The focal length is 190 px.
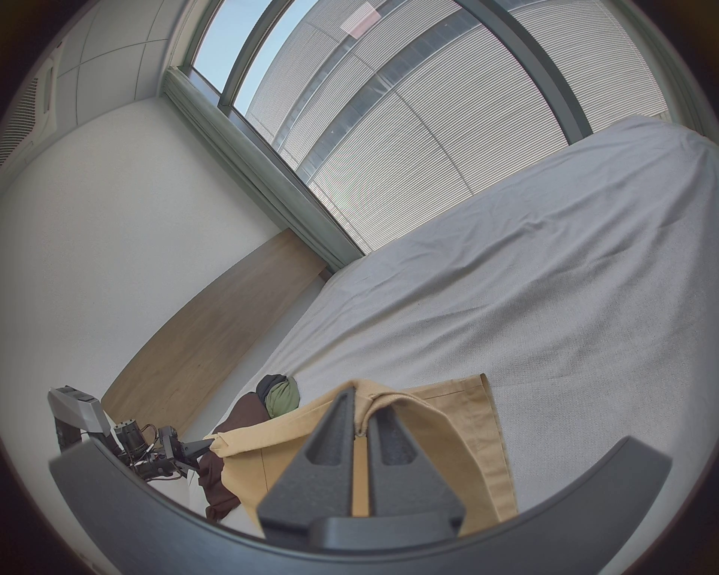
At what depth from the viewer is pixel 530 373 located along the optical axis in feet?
0.507

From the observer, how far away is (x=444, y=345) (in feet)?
0.902

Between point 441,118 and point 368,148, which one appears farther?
point 368,148

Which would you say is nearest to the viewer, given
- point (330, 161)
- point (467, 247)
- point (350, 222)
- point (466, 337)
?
point (466, 337)

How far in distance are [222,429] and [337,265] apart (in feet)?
3.661

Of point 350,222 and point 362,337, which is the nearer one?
point 362,337

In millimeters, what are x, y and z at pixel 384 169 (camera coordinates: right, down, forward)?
(134, -630, 932)

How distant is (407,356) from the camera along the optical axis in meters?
0.312

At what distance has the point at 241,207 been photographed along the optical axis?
117.1 cm

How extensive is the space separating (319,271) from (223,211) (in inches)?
30.88

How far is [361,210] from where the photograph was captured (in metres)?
1.135

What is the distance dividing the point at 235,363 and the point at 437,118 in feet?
4.921

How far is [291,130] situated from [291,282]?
980 mm

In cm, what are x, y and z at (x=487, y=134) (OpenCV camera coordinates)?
(57.3, -68.8, 62.8)

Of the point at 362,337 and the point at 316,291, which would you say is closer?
the point at 362,337

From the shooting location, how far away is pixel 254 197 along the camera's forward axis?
3.973ft

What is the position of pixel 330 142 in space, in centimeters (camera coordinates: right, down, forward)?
(-16.7, -84.7, 96.7)

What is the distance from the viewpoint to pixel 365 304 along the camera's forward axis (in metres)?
0.605

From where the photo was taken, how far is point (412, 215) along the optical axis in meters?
1.030

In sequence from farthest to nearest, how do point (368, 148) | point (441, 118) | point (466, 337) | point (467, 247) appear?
point (368, 148) → point (441, 118) → point (467, 247) → point (466, 337)

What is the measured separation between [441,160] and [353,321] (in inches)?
33.75

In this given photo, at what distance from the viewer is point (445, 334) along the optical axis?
0.289 metres

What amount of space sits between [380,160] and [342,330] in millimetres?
882
